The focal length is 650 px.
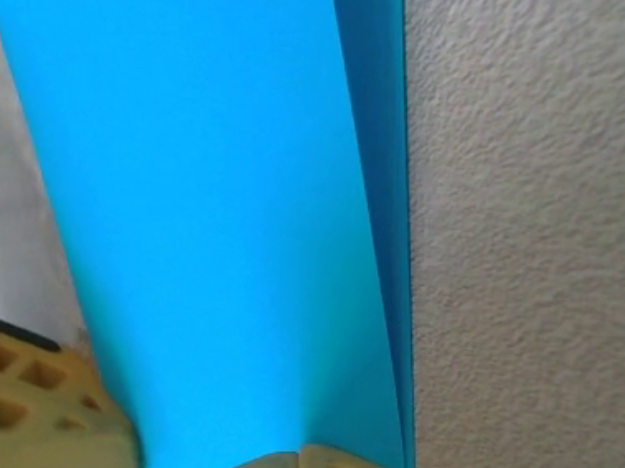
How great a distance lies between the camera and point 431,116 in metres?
0.061

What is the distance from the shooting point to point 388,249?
7.0 cm

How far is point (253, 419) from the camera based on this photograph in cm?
10.4

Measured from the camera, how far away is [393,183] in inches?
2.62

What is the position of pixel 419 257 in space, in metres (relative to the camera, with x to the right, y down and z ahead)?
(0.011, 0.002, 0.067)

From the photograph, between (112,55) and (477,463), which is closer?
(477,463)

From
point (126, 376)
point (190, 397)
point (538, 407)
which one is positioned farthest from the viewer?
point (126, 376)

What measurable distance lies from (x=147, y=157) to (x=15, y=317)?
0.434 feet

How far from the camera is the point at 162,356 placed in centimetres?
12.4

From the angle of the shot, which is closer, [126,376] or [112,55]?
[112,55]

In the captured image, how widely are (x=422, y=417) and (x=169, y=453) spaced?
0.081m

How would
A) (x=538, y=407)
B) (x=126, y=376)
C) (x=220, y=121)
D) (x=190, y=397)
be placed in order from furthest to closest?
(x=126, y=376) > (x=190, y=397) > (x=220, y=121) > (x=538, y=407)

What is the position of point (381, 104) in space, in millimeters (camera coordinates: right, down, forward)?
(7, -13, 65)

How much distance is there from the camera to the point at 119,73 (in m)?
0.103

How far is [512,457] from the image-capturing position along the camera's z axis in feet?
0.213

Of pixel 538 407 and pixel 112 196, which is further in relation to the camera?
pixel 112 196

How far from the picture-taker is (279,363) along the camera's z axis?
93 mm

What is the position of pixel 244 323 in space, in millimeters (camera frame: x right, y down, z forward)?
(-10, 13, 97)

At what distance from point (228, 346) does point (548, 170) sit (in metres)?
0.064

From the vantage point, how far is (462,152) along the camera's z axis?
59mm

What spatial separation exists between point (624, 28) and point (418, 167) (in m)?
0.023

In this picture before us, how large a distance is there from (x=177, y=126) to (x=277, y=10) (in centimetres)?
3.0
